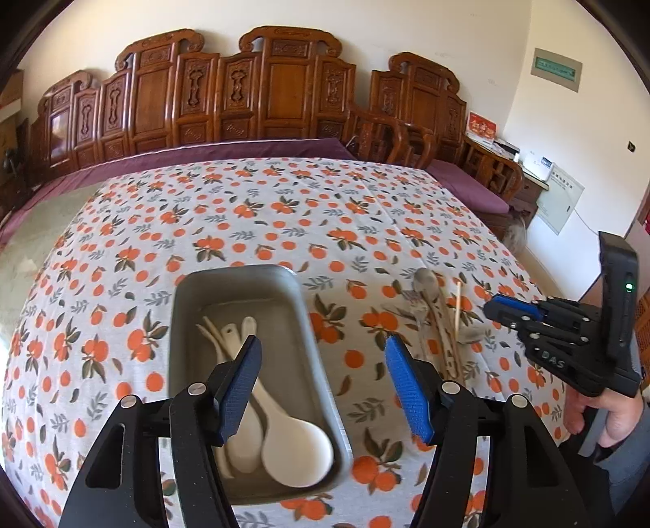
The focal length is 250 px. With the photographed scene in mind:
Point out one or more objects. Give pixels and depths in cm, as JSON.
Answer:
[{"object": "grey metal tray", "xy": [317, 366], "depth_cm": 19.3}]

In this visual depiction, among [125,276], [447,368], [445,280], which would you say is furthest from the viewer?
[445,280]

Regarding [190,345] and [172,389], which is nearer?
[172,389]

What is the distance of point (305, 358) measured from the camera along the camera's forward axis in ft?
0.776

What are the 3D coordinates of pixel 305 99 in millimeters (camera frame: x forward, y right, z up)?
(1020, -95, 883)

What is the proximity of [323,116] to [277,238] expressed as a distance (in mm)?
1051

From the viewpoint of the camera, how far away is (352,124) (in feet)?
3.608

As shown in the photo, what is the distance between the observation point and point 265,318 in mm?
262

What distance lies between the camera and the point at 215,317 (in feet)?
0.819

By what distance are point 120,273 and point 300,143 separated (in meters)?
1.002

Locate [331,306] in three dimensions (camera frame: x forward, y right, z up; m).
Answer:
(0.291, 0.008, -0.035)

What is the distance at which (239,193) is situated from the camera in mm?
447

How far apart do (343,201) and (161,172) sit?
46.9 cm

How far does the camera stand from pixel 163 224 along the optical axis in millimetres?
354

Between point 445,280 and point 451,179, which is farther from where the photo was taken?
point 451,179

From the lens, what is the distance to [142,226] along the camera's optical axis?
13.52 inches

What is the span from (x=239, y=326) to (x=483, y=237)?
535 millimetres

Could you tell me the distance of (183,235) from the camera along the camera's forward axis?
1.116 feet
